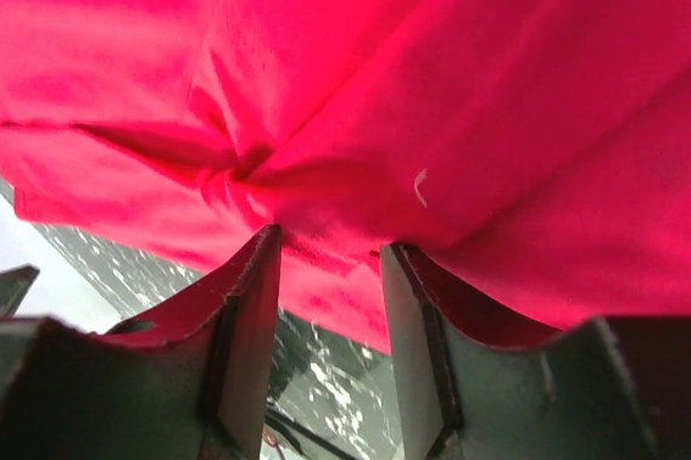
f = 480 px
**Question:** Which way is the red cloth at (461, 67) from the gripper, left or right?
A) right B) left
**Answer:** A)

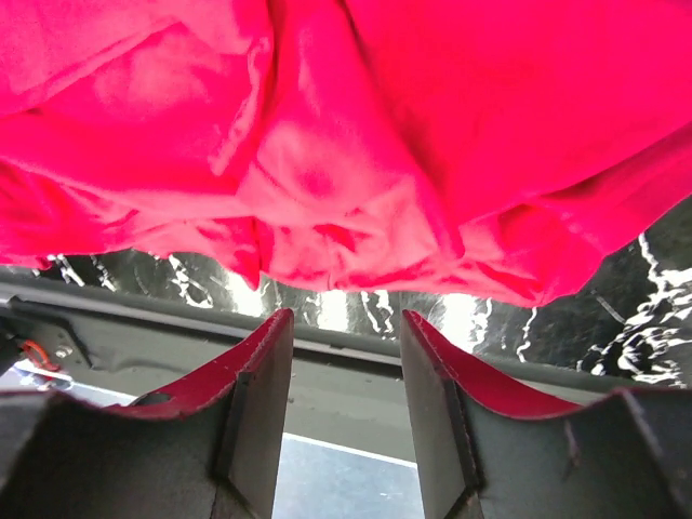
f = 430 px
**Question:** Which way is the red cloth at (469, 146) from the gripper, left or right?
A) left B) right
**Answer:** B)

